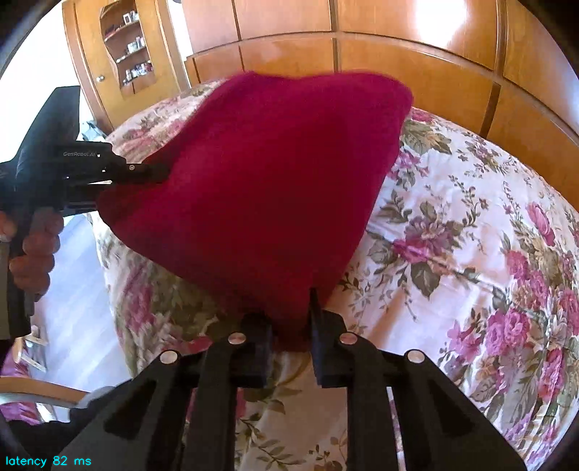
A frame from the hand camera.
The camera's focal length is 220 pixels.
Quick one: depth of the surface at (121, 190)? 15.6 cm
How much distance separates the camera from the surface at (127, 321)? 14.7 cm
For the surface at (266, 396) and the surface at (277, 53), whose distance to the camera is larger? the surface at (277, 53)
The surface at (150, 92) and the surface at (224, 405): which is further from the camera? the surface at (150, 92)
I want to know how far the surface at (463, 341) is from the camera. 10.1 cm
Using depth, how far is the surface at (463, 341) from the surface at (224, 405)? 14.4 cm
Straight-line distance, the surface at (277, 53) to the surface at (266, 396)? 77.8 cm
